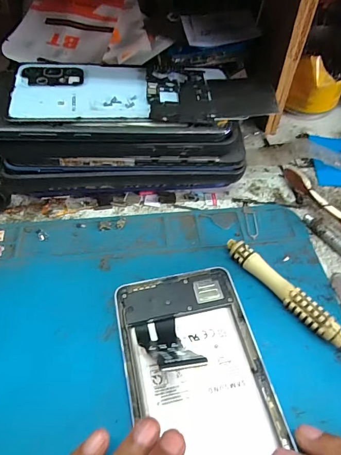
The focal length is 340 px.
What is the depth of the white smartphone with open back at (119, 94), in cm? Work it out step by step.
Endpoints: (14, 76), (207, 83)
True size ≈ 13.0 cm
Size in the image = √((207 − 14)² + (83 − 76)²) = 193 px
Depth = focal length × true size / size in the image = 340 × 13.0 / 193 = 22.9 cm
